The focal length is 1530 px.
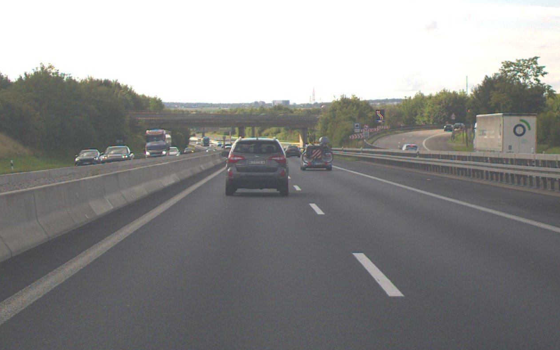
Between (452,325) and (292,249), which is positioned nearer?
(452,325)

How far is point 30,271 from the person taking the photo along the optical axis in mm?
18030

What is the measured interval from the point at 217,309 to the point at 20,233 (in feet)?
22.8

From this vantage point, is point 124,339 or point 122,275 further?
point 122,275

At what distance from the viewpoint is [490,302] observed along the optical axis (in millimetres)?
14685

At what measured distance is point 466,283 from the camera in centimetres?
1646

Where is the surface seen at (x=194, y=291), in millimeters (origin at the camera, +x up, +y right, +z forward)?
(-1186, -881, 15681)

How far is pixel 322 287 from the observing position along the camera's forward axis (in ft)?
52.6

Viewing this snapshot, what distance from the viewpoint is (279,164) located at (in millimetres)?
42872

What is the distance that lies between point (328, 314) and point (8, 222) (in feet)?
23.8

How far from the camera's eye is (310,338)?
471 inches

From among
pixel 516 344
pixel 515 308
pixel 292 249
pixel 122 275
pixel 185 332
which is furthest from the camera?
pixel 292 249

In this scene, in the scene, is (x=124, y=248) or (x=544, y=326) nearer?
(x=544, y=326)

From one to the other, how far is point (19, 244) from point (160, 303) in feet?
19.5

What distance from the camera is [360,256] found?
2028 cm

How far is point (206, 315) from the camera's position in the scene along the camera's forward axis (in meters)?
13.5

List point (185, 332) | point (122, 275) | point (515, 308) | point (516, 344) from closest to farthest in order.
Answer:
point (516, 344)
point (185, 332)
point (515, 308)
point (122, 275)

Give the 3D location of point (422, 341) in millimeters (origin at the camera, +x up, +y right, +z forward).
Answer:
(-1280, 1097, 11792)

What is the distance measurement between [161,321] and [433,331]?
236 centimetres

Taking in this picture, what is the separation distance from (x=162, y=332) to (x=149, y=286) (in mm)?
3936

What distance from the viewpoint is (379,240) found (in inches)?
942

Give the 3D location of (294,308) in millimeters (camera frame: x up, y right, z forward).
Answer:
(-1234, 134, 14244)

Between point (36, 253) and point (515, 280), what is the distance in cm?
689
